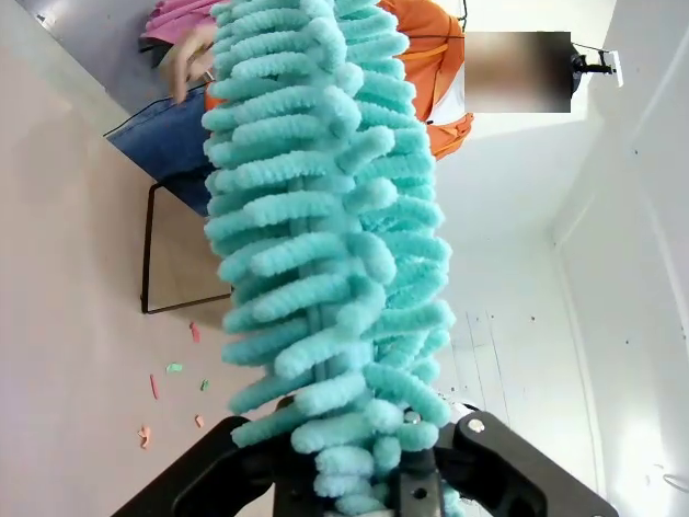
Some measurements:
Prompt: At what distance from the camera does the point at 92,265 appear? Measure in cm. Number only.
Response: 42.5

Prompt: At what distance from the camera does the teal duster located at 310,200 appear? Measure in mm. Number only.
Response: 98

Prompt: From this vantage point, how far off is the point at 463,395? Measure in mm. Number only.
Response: 3892

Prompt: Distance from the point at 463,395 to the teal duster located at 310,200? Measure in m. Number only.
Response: 4.263

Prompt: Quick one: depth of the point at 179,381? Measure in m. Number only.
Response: 0.542

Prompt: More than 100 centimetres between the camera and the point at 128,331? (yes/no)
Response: No.

